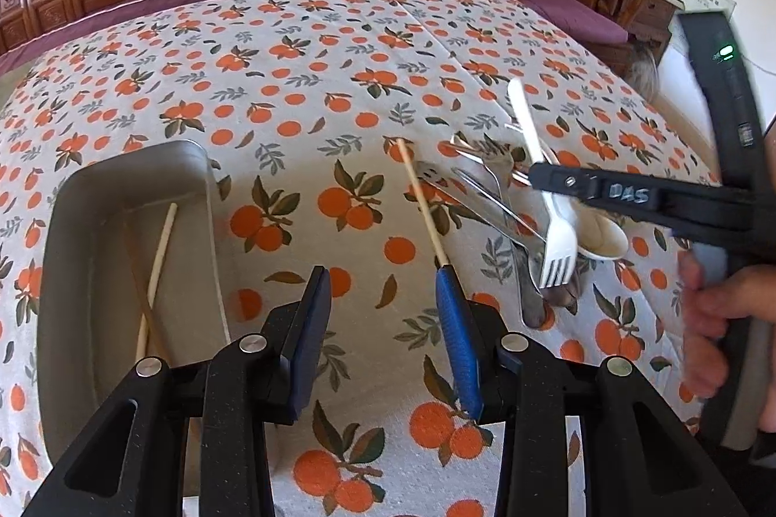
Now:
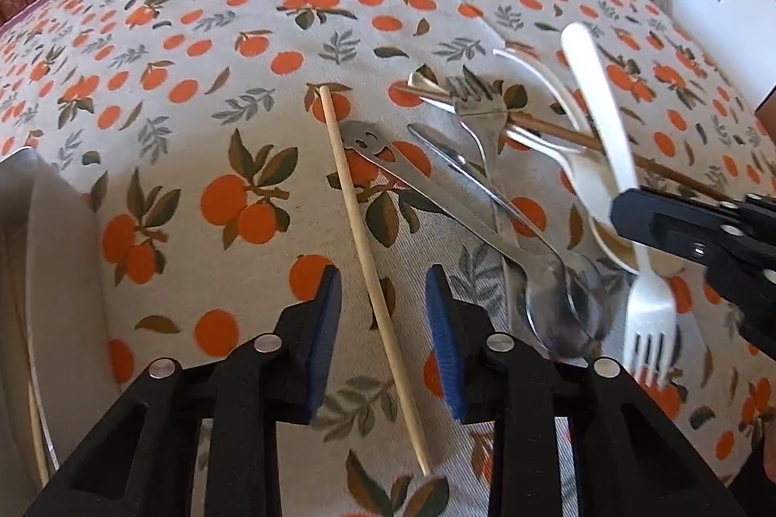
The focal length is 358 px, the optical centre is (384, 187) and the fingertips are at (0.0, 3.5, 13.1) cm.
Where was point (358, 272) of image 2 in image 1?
[428, 248]
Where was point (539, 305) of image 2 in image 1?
[535, 271]
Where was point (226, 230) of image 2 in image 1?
[338, 220]
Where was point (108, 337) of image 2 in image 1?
[238, 288]
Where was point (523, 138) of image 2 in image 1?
[524, 178]
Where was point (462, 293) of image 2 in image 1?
[490, 264]
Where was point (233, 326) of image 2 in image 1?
[348, 279]
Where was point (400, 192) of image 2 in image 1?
[449, 206]
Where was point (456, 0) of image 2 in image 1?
[478, 85]
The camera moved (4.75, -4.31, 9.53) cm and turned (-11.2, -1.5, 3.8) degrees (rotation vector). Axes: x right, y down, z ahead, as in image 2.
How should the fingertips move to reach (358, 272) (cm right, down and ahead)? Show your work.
Same point in image 1: (428, 248)
Lens distortion: small
With the camera's turn undone = (428, 248) rotated by (11.2, 1.5, -3.8) degrees = (439, 174)
Parallax in y = 174 - 272 = -98 px
Pixels from centre = 174 - 187 = -13 px
Depth = (focal length * move down - pixels from centre * move ahead) / parallax = (358 * (-4.31) - (-13) * 9.53) / (-98) = (-1542.98 - (-123.89)) / (-98) = -1419.09 / (-98) = 14.5 cm
Right of the camera = (x - centre x) * depth / focal length = (358 - 384) * 14.5 / 358 = -1.1 cm
Down from the camera = (y - centre y) * depth / focal length = (272 - 187) * 14.5 / 358 = 3.4 cm
From the fingertips = (right, down, depth) - fingertips = (-1.1, 3.4, 14.5) - (0.0, 3.5, 13.1) = (-1.1, -0.1, 1.4) cm
Between the fingers? maybe
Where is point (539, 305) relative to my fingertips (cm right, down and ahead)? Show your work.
Same point in image 1: (535, 271)
Lens distortion: large, but it has little effect on this depth
With the camera's turn undone = (535, 271) rotated by (11.2, 1.5, -3.8) degrees = (545, 190)
Parallax in y = 190 - 305 = -115 px
Pixels from centre = 190 - 187 = 3 px
Depth = (focal length * move down - pixels from centre * move ahead) / parallax = (358 * (-4.31) - 3 * 9.53) / (-115) = (-1542.98 - 28.59) / (-115) = -1571.57 / (-115) = 13.7 cm
Right of the camera ~ 6.6 cm
Down from the camera ~ 5.1 cm
From the fingertips = (right, down, depth) - fingertips = (6.6, 5.1, 13.7) - (0.0, 3.5, 13.1) = (6.6, 1.6, 0.6) cm
Between the fingers? no
